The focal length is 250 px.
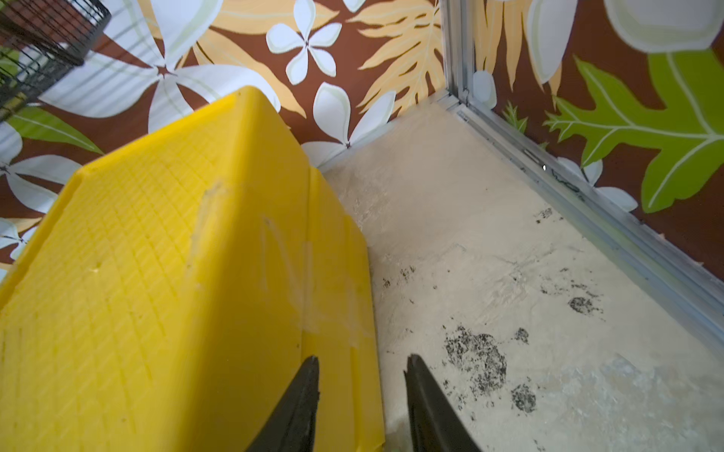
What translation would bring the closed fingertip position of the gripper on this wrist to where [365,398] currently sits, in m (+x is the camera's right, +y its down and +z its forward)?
(0.003, 0.085, 0.118)

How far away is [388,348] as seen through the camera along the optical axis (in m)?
0.28

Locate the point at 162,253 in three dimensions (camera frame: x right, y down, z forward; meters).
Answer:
(-0.096, 0.013, 0.122)

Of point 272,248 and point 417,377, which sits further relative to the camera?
point 272,248

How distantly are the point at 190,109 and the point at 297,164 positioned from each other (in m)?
0.26

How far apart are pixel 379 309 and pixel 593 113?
311 mm

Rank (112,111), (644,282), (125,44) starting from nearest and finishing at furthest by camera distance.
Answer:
(644,282) < (125,44) < (112,111)

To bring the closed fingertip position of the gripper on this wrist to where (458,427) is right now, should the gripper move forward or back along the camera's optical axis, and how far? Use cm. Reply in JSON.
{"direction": "back", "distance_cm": 3.3}

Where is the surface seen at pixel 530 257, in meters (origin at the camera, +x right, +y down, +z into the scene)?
(0.181, 0.032, 0.270)

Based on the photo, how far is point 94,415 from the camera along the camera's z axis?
0.306 feet

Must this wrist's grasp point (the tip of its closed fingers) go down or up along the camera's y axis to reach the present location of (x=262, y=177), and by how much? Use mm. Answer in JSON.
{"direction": "up", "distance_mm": 76}

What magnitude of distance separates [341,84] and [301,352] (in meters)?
0.37

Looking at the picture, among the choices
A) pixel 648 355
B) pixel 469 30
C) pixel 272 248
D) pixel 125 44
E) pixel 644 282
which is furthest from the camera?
pixel 469 30

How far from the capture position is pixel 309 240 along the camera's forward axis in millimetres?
185

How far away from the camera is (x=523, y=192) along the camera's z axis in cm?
30.4

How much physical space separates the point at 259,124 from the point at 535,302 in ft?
0.93

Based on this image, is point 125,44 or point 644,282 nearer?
point 644,282

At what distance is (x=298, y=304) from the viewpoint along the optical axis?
15.2 centimetres

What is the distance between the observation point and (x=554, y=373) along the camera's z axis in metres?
0.22

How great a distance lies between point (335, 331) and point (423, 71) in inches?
16.60

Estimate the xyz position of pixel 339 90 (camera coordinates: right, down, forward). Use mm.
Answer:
(-32, -199, 402)

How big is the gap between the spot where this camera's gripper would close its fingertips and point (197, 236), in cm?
8.9

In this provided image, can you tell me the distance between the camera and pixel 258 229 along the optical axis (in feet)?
0.44

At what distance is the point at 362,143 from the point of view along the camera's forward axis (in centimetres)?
44.7

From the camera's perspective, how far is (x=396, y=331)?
0.28 m

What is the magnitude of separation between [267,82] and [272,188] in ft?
0.90

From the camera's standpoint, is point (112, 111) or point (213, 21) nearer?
point (213, 21)
